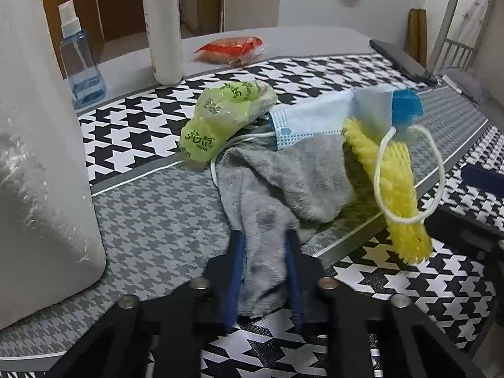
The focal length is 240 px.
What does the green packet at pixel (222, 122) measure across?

3.7cm wide.

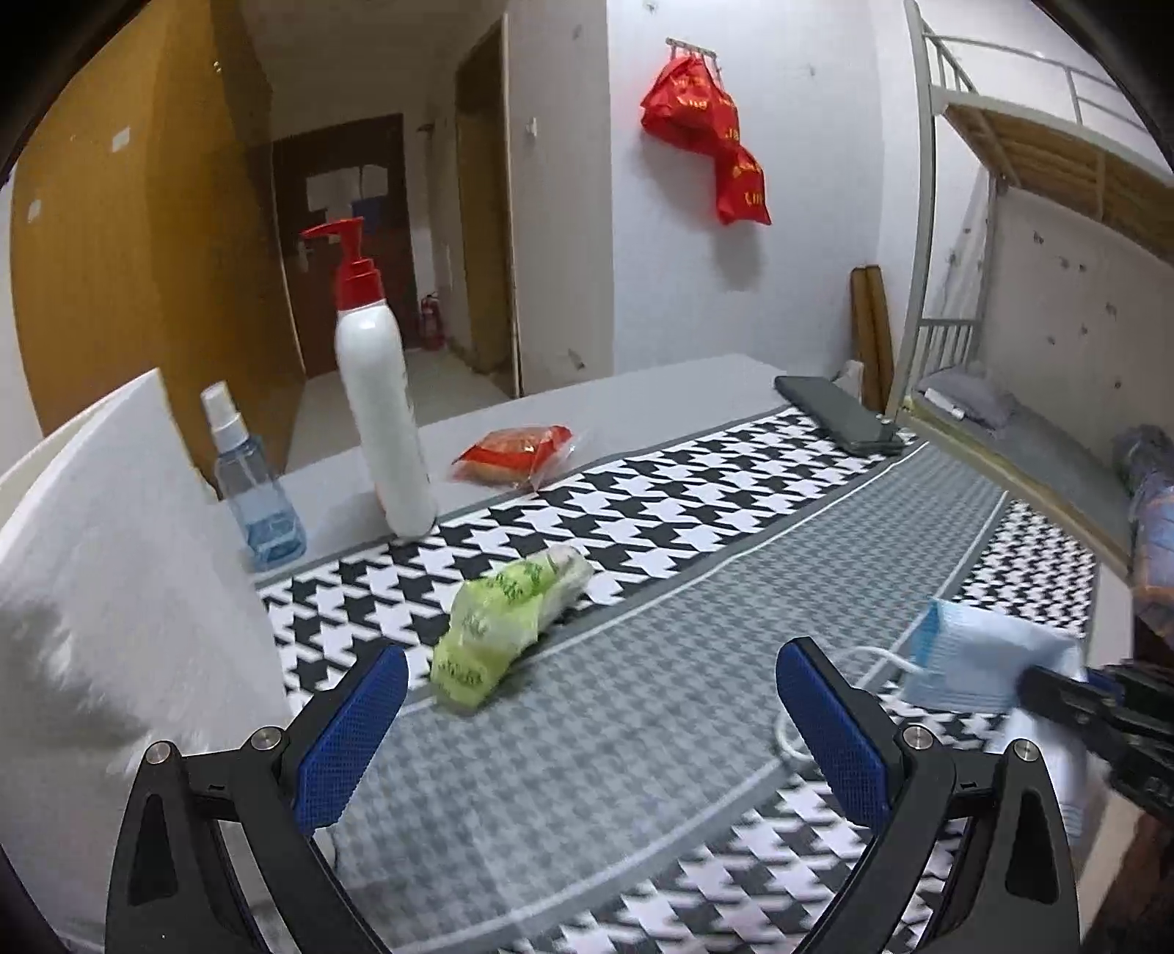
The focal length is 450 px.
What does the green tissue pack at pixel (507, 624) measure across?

3.9cm wide.

